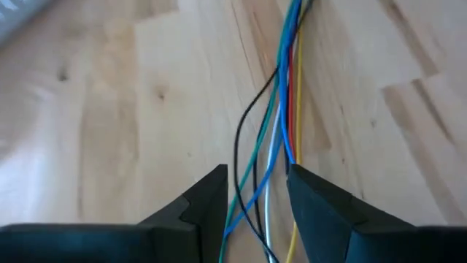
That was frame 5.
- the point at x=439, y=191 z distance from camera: 0.135m
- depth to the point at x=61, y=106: 0.198m
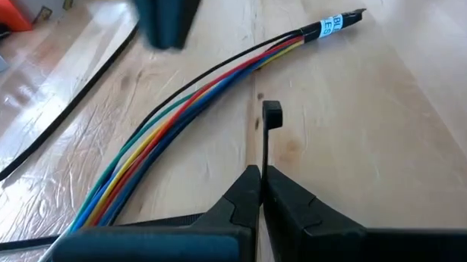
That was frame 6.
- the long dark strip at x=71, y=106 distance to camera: 0.172m
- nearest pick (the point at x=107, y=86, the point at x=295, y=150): the point at x=295, y=150
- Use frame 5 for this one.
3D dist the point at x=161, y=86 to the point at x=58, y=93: 0.095m
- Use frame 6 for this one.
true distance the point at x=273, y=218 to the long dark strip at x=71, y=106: 0.163m
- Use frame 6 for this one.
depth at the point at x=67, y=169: 0.139m
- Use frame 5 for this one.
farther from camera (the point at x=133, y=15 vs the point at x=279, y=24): the point at x=133, y=15
